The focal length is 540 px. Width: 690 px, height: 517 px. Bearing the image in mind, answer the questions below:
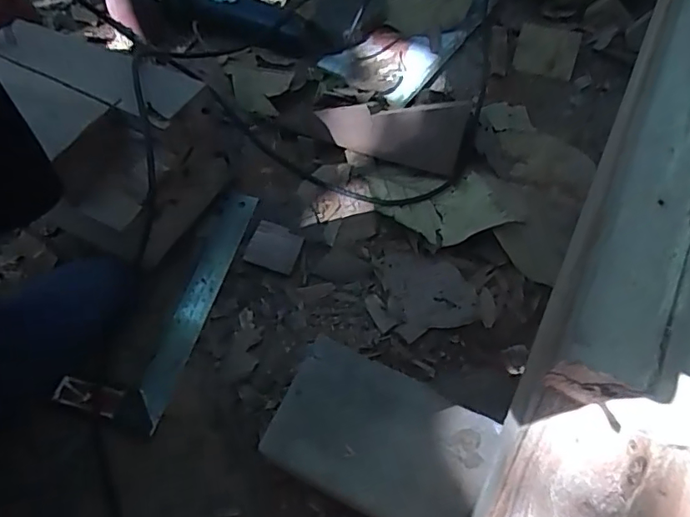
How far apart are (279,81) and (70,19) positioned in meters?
0.34

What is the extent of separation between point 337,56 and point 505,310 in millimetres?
435

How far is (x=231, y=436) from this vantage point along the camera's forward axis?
0.55 metres

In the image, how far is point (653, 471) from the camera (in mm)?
353

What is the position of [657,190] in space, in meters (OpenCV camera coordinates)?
(0.224, -0.049, 0.371)

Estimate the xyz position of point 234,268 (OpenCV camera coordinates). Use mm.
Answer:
(-129, 12, 643)

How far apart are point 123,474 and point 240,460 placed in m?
0.12

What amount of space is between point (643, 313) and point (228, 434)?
1.317 ft

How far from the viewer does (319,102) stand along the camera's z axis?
74.4 cm

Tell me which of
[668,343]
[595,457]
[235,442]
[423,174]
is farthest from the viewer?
[423,174]

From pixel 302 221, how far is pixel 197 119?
0.552 feet

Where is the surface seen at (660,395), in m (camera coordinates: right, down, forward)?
(0.187, 0.082, 0.307)

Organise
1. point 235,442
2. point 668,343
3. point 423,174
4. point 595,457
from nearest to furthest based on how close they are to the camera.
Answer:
point 668,343
point 595,457
point 235,442
point 423,174

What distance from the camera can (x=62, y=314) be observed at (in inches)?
22.87

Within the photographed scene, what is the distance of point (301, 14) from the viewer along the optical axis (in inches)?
32.04

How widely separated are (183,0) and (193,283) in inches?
17.75

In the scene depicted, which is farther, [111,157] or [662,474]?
[111,157]

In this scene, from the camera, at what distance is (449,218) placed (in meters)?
0.65

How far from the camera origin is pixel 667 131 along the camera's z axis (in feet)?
1.30

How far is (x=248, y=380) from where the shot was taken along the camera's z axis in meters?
0.58

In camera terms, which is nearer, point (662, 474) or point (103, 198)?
point (662, 474)

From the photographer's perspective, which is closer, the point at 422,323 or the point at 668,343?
the point at 668,343

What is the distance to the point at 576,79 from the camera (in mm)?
786
